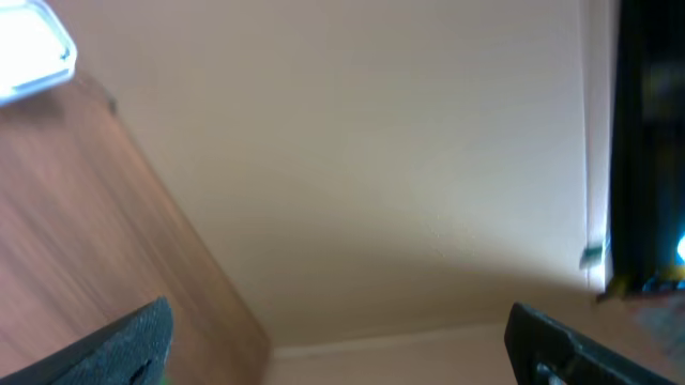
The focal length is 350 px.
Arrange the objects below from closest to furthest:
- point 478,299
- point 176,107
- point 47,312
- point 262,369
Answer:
1. point 47,312
2. point 176,107
3. point 478,299
4. point 262,369

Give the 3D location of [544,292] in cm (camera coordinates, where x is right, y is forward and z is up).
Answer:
(41.3, 69.4, -20.4)

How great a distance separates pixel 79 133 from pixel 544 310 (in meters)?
0.928

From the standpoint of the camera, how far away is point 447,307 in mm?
748

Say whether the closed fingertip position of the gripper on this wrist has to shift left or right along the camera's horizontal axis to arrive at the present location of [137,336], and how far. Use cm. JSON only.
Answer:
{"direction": "left", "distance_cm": 4.6}

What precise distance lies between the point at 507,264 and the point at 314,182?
1.336ft

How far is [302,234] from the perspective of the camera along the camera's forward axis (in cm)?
69.9

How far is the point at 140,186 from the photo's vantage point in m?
0.637

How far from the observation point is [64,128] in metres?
0.535

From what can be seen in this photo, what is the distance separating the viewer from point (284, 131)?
1.940ft

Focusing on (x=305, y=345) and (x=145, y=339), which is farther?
(x=305, y=345)

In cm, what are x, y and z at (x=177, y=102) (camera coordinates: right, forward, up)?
(-27.8, 59.2, 15.3)

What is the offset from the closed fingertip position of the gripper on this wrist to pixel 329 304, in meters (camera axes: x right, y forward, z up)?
(-0.023, 0.695, -0.223)

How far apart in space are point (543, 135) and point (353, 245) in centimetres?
38.3

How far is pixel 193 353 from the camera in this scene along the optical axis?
645mm

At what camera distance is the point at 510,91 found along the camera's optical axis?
0.514 m

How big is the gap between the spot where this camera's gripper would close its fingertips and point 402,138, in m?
0.502

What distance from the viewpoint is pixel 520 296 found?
708mm

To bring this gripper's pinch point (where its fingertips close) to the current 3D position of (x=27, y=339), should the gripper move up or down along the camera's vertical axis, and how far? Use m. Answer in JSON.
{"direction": "down", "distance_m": 0.148}

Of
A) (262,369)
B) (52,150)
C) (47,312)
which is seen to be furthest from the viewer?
(262,369)

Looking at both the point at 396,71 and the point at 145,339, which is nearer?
the point at 145,339

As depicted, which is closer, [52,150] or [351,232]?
[52,150]

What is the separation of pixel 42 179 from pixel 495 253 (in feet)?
2.470

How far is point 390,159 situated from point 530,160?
0.227m

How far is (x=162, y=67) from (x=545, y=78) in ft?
1.946

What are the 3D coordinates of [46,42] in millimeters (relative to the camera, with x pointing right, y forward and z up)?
(-390, 459, 199)

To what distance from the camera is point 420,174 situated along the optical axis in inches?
23.61
